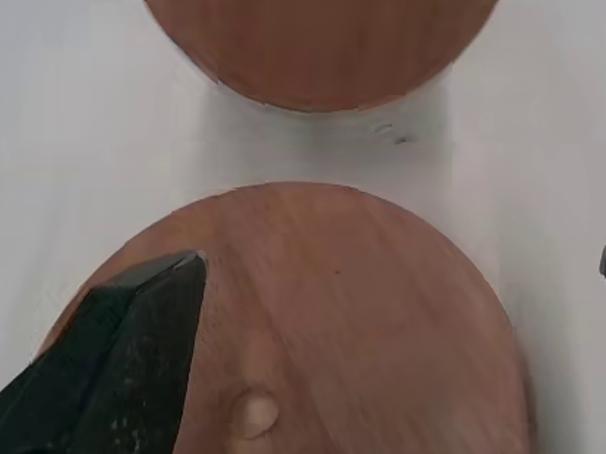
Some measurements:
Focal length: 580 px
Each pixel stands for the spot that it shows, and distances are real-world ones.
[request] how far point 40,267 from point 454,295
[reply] 14.1 cm
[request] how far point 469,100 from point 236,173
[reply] 8.5 cm
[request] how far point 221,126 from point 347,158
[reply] 5.2 cm
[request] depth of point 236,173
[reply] 20.5 cm
